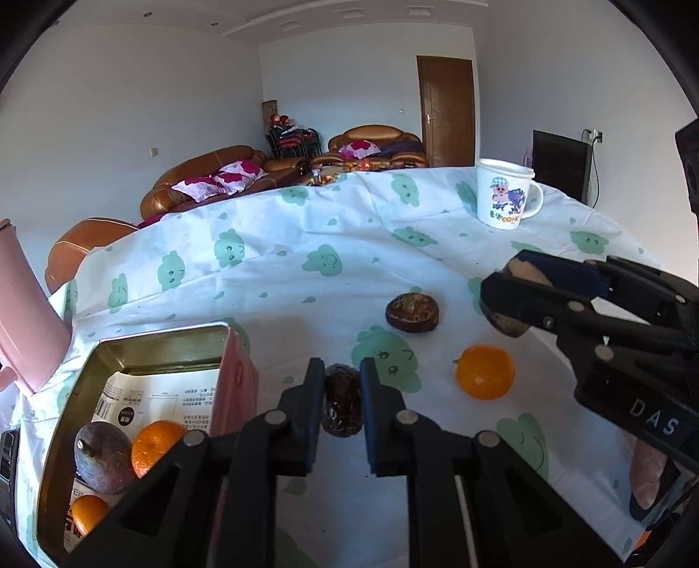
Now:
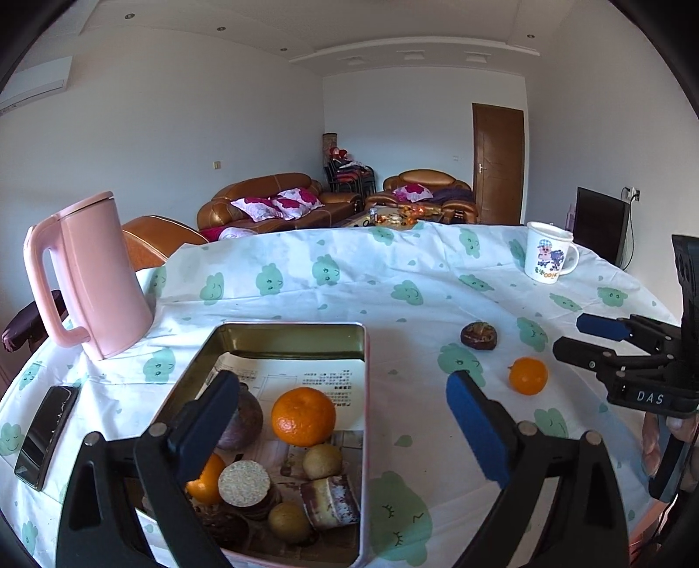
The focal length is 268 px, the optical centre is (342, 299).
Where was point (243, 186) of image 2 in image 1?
[183, 168]
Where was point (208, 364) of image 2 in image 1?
[96, 390]
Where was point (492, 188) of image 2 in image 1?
[442, 137]
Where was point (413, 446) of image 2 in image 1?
[307, 495]
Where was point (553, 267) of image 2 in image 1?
[512, 209]
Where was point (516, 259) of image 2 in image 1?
[466, 203]
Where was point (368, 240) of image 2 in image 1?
[277, 204]
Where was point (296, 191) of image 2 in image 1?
[238, 164]
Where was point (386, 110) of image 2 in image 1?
[326, 70]
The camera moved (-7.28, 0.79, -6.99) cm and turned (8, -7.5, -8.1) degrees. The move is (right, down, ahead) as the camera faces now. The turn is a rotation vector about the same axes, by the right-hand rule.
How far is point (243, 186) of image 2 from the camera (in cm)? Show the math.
In image 1: (183, 168)
Lens distortion: too large to triangulate
Estimated depth ≈ 261.6 cm
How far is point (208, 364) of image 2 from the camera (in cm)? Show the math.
In image 1: (96, 390)
Lens distortion: too large to triangulate
Estimated depth ≈ 22.4 cm
